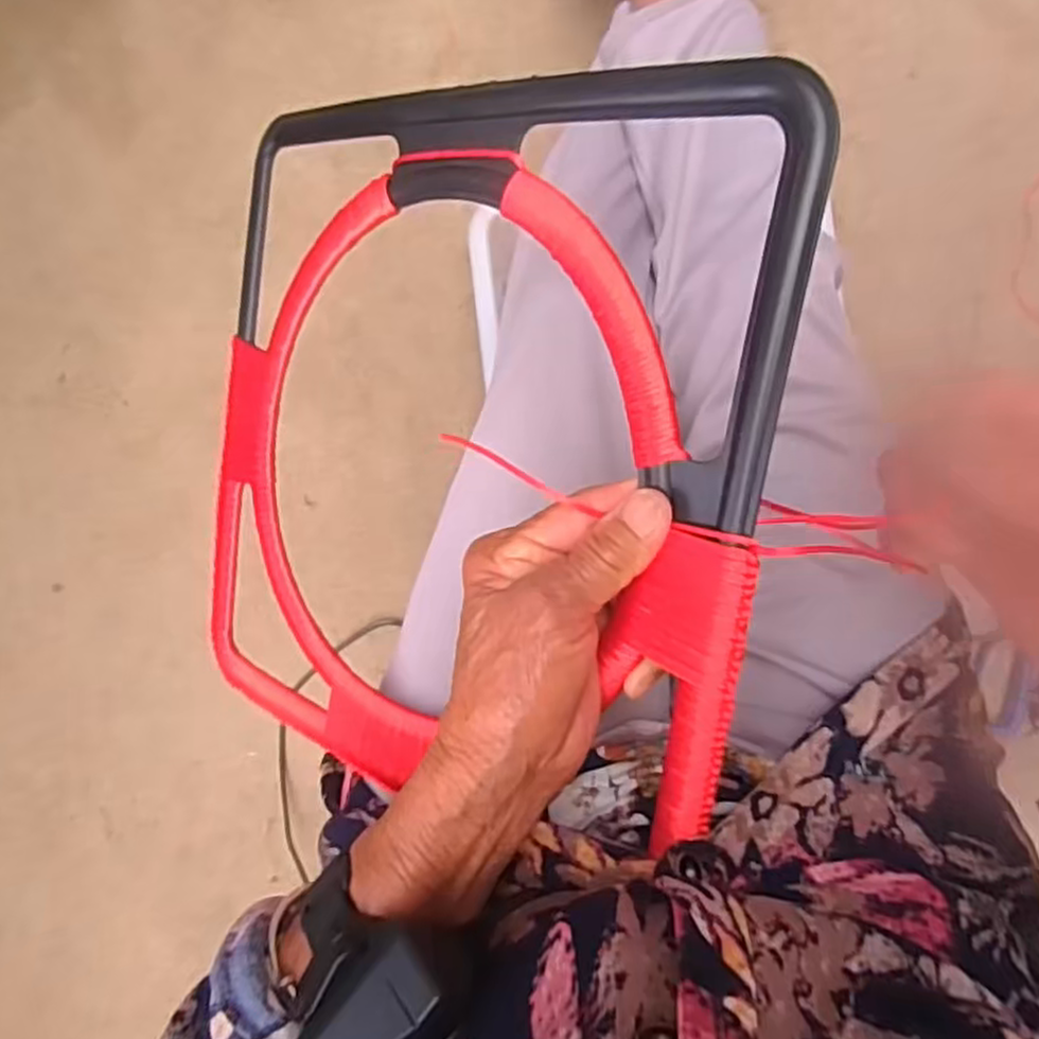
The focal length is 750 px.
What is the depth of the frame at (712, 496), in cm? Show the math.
Opposite edges: (652, 64), (652, 858)
True span ≈ 37.1 cm
Apparent span = 858 - 64 = 794 px
Depth = focal length · true span / apparent span = 750 · 37.1 / 794 = 35.0 cm
